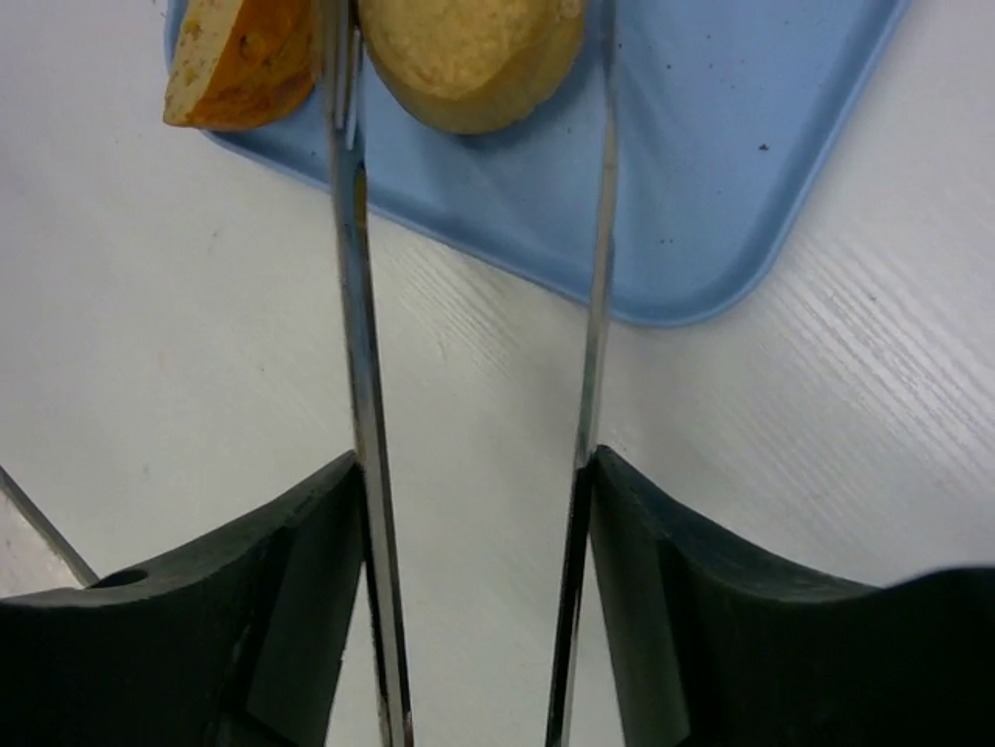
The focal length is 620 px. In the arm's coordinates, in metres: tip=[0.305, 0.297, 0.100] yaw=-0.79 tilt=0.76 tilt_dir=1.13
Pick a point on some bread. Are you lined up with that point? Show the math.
Bread: at (468, 66)
Going straight down, the gripper lands at: (547, 402)
Offset right in the picture ≈ -0.010 m
Offset up in the picture ≈ 0.097 m
Picture right, in the arm's axes = (cos(yaw), sin(yaw)) = (cos(-0.79), sin(-0.79)) = (0.704, -0.710)
Picture up, in the arm's axes = (-sin(yaw), cos(yaw)) = (0.710, 0.704)
Move = offset right × picture right + offset up × picture up = -0.010 × (0.704, -0.710) + 0.097 × (0.710, 0.704) = (0.062, 0.075) m
Goal = tip + move = (0.305, 0.297) + (0.062, 0.075) = (0.367, 0.372) m
Length of the move = √(0.062² + 0.075²) = 0.097 m
Lined up (within 0.02 m)? 0.097 ≥ 0.02, so no
